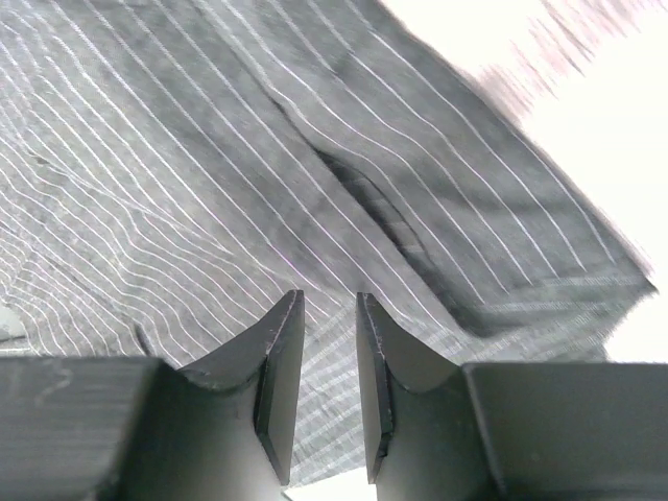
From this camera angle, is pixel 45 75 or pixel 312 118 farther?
pixel 45 75

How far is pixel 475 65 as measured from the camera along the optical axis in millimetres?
171

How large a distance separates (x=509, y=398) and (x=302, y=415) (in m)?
0.27

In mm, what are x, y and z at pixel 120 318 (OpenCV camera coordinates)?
(-159, 51, 300)

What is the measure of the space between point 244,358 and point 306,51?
14.3cm

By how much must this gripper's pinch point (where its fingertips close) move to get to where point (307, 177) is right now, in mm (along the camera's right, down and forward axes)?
(-11, -54, 53)

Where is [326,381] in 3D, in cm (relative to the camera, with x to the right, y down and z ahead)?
(-0.6, 8.4, 26.2)

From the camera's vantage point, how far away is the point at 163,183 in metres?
0.22

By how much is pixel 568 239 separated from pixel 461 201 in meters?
0.05

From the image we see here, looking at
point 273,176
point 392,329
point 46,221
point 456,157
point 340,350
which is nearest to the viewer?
point 392,329

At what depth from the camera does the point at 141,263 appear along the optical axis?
10.51 inches

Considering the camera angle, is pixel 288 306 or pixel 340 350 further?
pixel 340 350

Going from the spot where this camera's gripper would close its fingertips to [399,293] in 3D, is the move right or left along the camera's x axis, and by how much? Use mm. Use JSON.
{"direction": "right", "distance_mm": 36}

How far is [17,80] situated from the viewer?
0.22 m

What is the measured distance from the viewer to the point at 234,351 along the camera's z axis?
0.290 ft

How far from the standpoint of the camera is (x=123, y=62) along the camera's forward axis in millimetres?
201

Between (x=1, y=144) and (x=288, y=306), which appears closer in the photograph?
(x=288, y=306)

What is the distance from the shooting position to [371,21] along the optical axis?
168 mm

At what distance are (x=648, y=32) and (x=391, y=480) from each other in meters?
0.18

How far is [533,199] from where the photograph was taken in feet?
0.59

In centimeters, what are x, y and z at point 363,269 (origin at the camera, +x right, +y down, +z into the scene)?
(1.5, 1.0, 21.6)

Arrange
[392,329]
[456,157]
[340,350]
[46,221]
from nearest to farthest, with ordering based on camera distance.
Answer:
1. [392,329]
2. [456,157]
3. [340,350]
4. [46,221]

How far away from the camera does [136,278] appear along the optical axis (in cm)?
27.6

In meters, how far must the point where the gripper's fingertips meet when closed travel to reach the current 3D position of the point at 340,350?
0.10

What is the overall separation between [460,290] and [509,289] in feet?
0.08

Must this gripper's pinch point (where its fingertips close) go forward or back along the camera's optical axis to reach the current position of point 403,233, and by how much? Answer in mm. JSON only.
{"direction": "forward", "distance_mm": 50}

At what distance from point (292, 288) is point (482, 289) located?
10.5 centimetres
